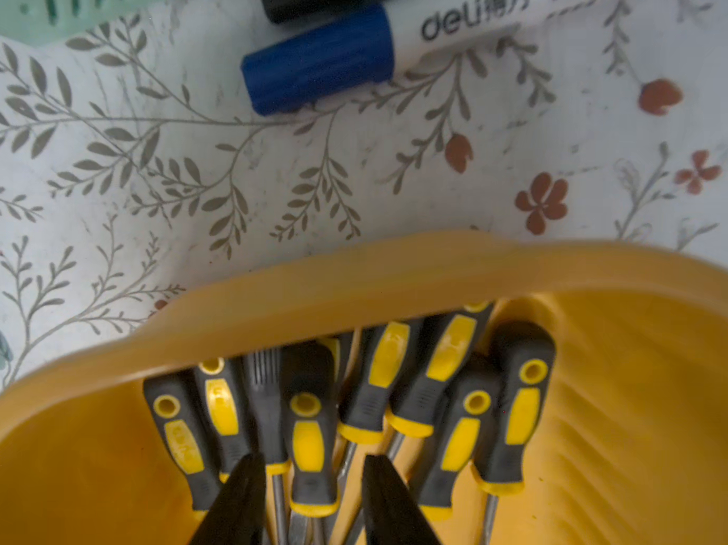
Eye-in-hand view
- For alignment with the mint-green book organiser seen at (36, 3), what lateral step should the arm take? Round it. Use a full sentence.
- The horizontal offset in the image from the tool tip to the mint-green book organiser seen at (36, 3) is 3 inches to the left.
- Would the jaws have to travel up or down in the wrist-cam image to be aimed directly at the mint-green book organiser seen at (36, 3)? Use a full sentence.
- Seen from the hand camera, aiming at the mint-green book organiser seen at (36, 3) calls for a shift up.
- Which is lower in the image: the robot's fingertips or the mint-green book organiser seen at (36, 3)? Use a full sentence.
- In the image, the robot's fingertips appear lower than the mint-green book organiser seen at (36, 3).
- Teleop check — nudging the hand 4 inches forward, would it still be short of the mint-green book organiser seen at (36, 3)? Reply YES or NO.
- NO
